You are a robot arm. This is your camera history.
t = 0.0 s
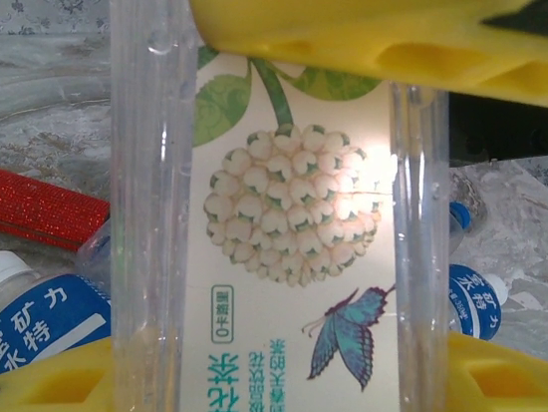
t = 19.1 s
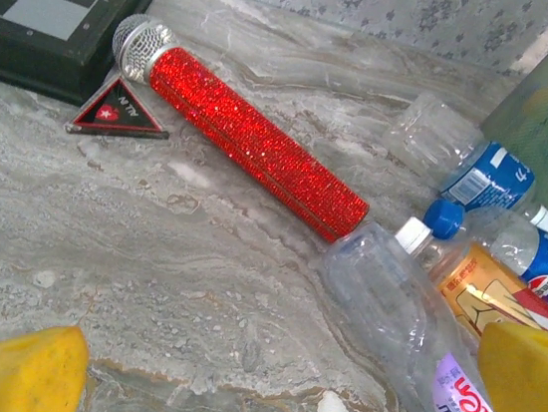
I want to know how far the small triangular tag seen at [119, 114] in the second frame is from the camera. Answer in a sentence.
By my estimate, the small triangular tag seen at [119, 114] in the second frame is 28.1 cm from the camera.
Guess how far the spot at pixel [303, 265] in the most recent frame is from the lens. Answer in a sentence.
The spot at pixel [303, 265] in the most recent frame lies at roughly 27.4 cm from the camera.
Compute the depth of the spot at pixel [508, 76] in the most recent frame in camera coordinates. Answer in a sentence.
Along the camera's viewing axis, the spot at pixel [508, 76] in the most recent frame is 59.3 cm out.
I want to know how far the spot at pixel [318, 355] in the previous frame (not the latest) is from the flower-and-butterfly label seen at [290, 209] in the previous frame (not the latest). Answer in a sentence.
From the spot at pixel [318, 355] in the previous frame (not the latest) to the flower-and-butterfly label seen at [290, 209] in the previous frame (not the latest) it is 2.1 cm.
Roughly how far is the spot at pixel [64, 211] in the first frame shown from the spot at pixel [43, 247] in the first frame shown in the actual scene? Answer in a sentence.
The estimated distance from the spot at pixel [43, 247] in the first frame shown to the spot at pixel [64, 211] in the first frame shown is 3.8 cm.
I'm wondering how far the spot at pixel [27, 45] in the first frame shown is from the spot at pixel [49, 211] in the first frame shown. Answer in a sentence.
A straight line from the spot at pixel [49, 211] in the first frame shown to the spot at pixel [27, 45] in the first frame shown would be 26.6 cm long.
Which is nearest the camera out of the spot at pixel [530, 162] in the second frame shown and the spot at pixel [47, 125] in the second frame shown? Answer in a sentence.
The spot at pixel [530, 162] in the second frame shown and the spot at pixel [47, 125] in the second frame shown differ in depth, and the closer of them is the spot at pixel [47, 125] in the second frame shown.
